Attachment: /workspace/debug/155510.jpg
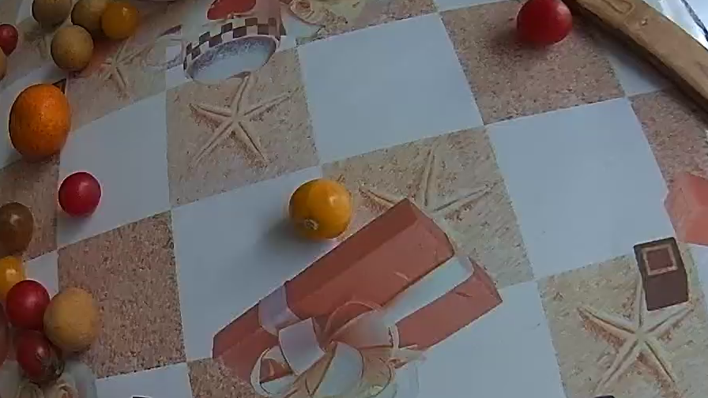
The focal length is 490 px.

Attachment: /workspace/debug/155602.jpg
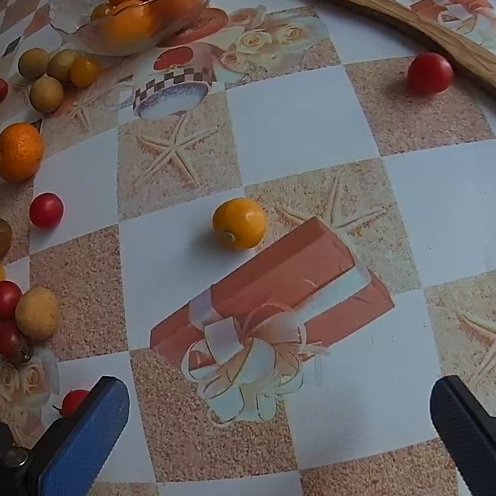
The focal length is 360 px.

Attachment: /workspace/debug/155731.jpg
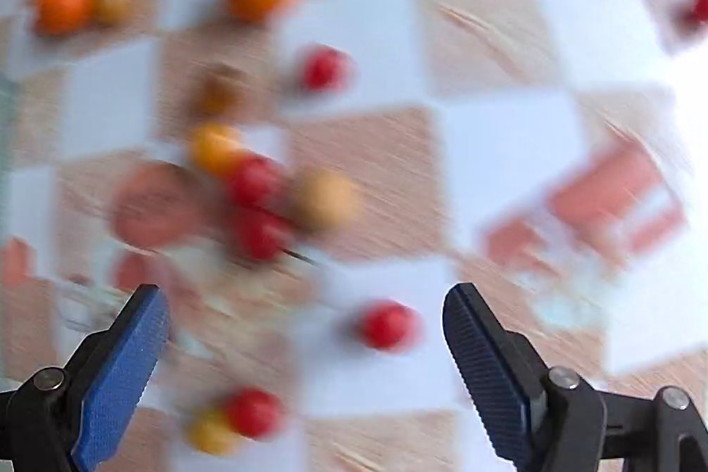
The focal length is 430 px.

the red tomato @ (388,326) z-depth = 147 millimetres
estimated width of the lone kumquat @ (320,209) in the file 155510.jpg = 23 millimetres
